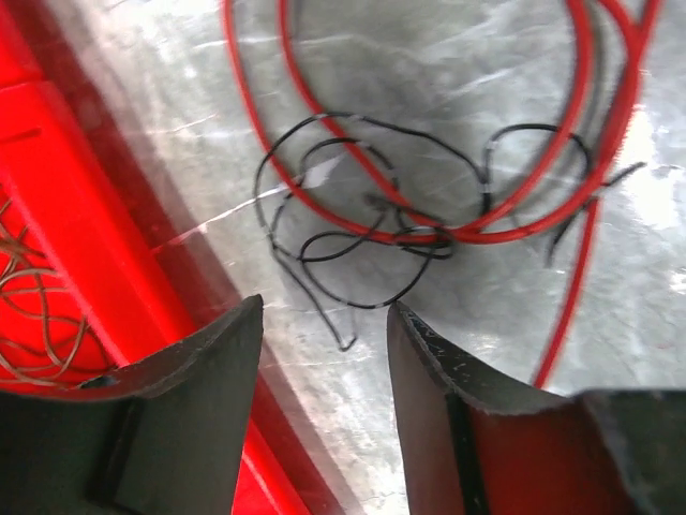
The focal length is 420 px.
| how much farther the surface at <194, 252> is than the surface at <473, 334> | 3 cm. |
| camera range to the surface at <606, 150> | 12 cm. |
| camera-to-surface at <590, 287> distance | 13 cm. |
